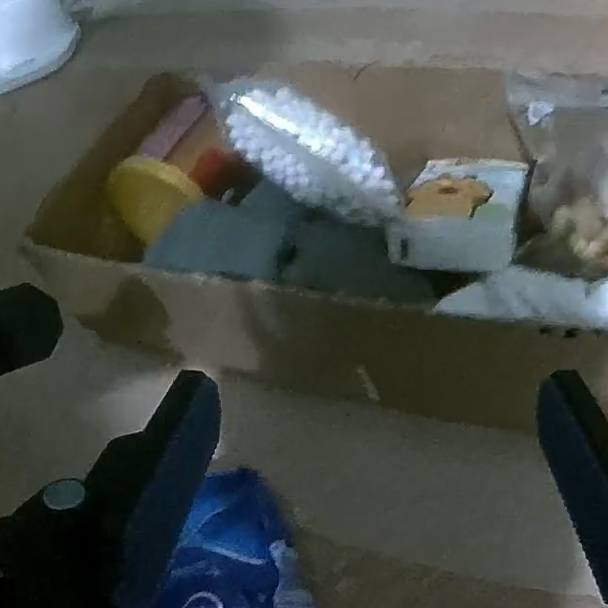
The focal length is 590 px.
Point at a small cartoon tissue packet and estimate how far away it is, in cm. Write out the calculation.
Location: (458, 224)
Edge pixels: (403, 209), (517, 219)
Span in pixels = √((517 - 403)² + (219 - 209)²) = 114 px
Physical span ≈ 4.1 cm
Distance from the camera = focal length × physical span / span in pixels = 590 × 4.1 / 114 = 21.2 cm
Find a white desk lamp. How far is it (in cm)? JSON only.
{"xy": [28, 30], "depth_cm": 47.1}
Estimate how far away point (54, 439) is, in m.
0.216
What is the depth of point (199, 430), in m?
0.099
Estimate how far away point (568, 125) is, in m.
0.213
